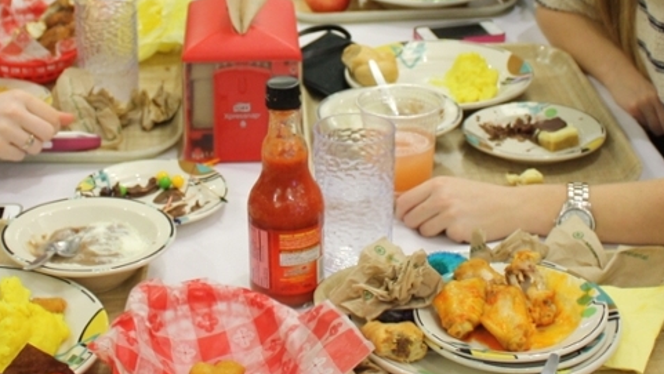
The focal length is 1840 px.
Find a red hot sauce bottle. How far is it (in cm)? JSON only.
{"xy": [286, 204], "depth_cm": 175.7}
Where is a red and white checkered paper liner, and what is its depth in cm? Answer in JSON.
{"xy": [214, 337], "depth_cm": 168.3}
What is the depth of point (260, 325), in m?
1.69
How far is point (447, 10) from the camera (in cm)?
273.6
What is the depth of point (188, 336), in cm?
168.2
